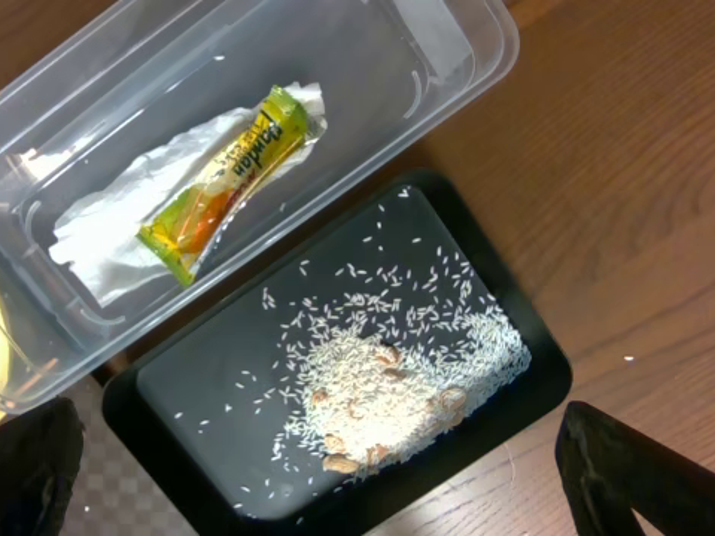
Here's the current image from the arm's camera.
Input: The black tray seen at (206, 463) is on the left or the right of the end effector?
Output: Left, I think.
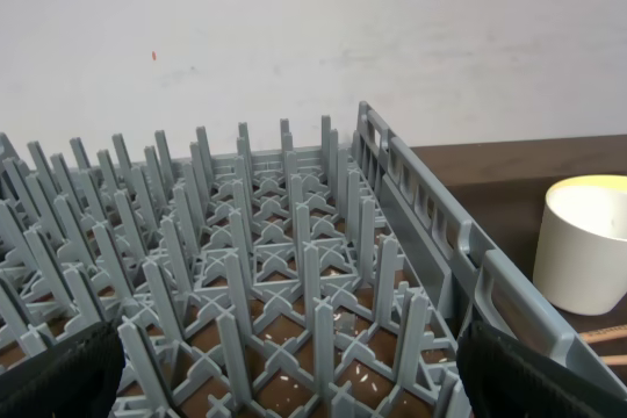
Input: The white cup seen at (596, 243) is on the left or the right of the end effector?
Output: Right, I think.
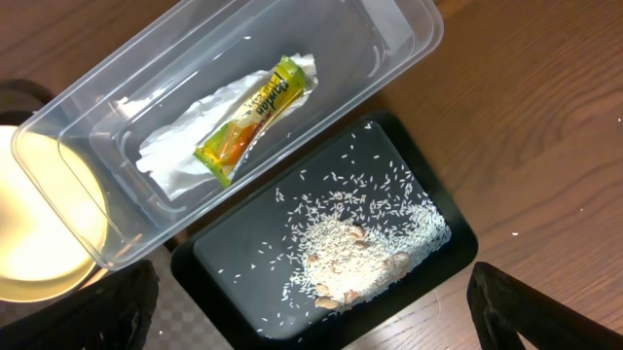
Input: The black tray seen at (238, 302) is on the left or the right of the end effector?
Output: Left, I think.
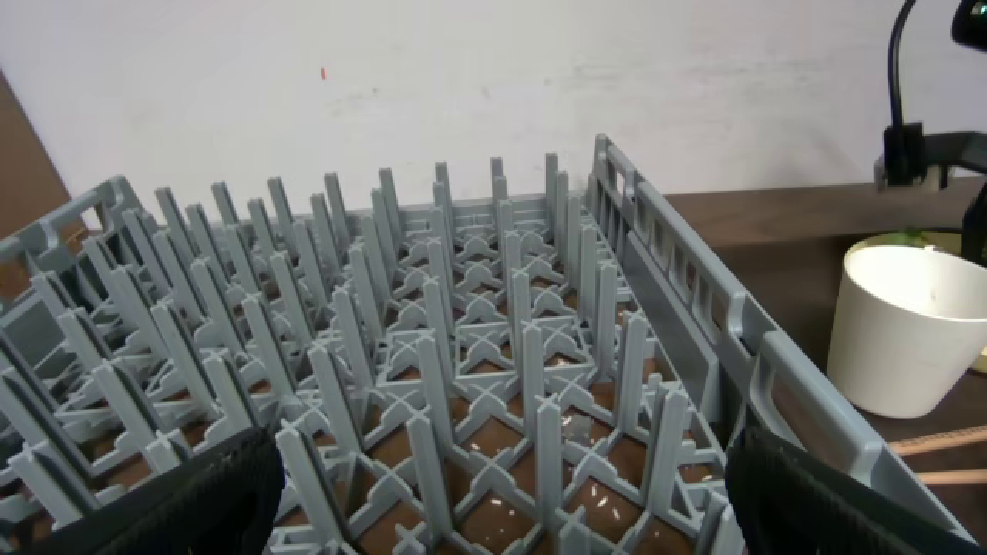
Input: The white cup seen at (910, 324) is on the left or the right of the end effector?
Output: Right, I think.
